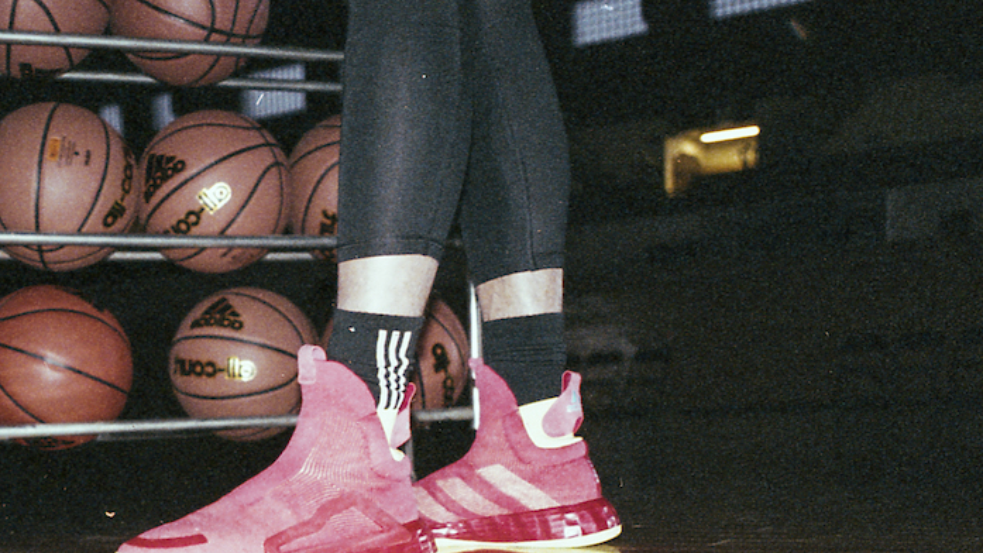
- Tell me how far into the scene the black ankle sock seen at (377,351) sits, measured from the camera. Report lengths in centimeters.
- Looks like 147.3 centimeters.
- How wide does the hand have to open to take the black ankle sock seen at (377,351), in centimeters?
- 9.4 centimeters wide.
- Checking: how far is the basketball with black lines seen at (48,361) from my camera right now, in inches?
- 91.8 inches from the camera.
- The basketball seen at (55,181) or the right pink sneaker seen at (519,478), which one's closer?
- That's the right pink sneaker.
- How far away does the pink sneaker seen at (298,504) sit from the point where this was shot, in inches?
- It's about 56.1 inches away.
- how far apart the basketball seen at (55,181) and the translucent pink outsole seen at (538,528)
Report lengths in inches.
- Roughly 39.2 inches in a straight line.
